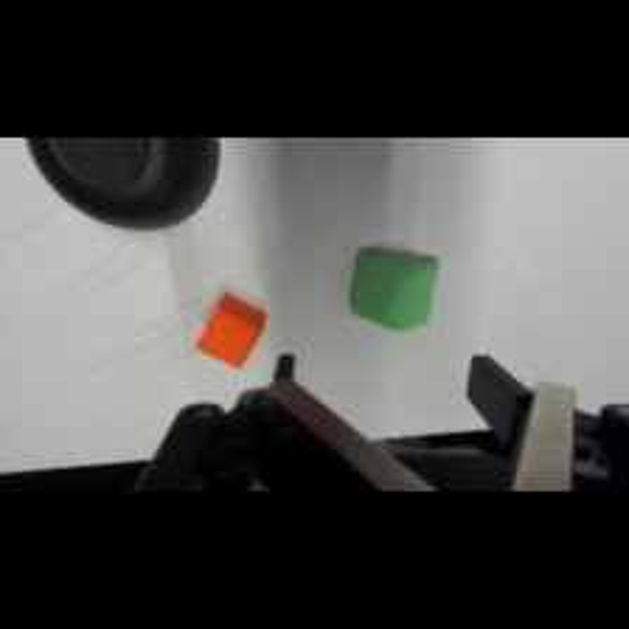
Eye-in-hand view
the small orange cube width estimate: 5.1 cm.
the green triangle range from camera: 37.0 cm.
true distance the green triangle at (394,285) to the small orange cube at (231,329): 18.4 cm.
